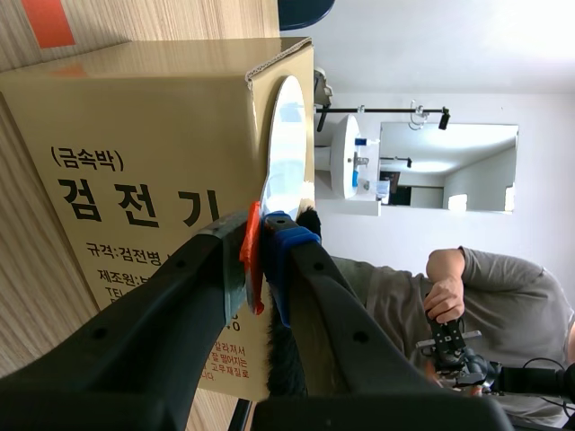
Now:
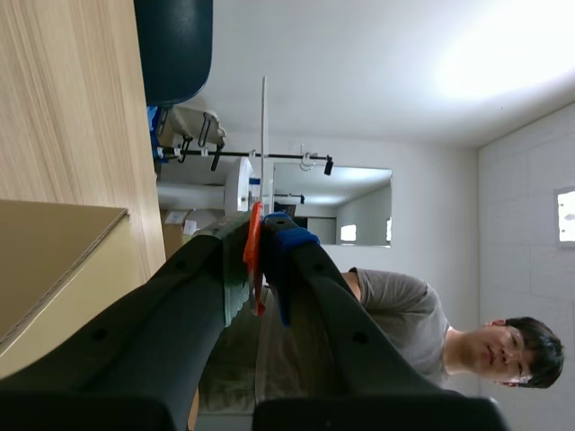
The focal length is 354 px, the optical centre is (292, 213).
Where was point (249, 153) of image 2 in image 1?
[357, 109]
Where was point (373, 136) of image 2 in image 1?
[497, 90]
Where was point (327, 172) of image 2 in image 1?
[442, 127]
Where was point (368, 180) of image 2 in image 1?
[488, 142]
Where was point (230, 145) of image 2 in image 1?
[336, 105]
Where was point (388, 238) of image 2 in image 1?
[508, 208]
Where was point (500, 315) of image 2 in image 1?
out of view
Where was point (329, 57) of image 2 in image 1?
out of view
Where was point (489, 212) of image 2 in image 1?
out of view
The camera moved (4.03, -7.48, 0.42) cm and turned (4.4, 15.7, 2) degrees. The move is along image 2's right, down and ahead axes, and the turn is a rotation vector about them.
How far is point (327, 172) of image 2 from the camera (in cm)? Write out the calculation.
In image 1: (442, 127)
Lens distortion: small
Without the rotation = (442, 127) rotated by (-4.4, -15.7, -2) degrees = (333, 157)
Disparity in y = 157 - 172 = -15 px
Pixels from centre = 157 - 213 = -56 px
Depth = (focal length × move down - pixels from centre × move ahead) / disparity = (354 × (-7.48) - (-56) × 0.42) / (-15) = (-2647.92 - (-23.52)) / (-15) = -2624.4 / (-15) = 175.0 cm
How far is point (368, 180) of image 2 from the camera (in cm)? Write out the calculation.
In image 1: (488, 142)
Lens distortion: small
Without the rotation = (488, 142) rotated by (-4.4, -15.7, -2) degrees = (372, 171)
Disparity in y = 171 - 180 = -9 px, too small to triangulate
Estimated depth ≈ 244.4 cm
